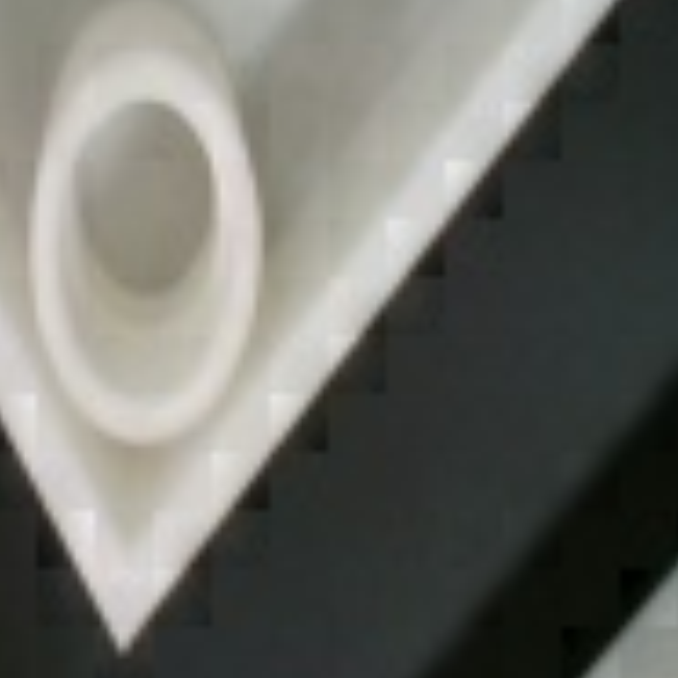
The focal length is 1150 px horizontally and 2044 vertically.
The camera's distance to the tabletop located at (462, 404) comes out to 20.0cm.
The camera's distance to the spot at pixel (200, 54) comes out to 16.7cm.
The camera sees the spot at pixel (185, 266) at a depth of 18.5cm.
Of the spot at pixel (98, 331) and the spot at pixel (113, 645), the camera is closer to the spot at pixel (98, 331).
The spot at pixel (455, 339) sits 19.8cm from the camera.
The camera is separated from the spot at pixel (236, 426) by 16.6cm.
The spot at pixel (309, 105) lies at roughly 18.6cm from the camera.
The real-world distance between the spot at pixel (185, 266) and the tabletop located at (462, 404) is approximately 4.9cm.
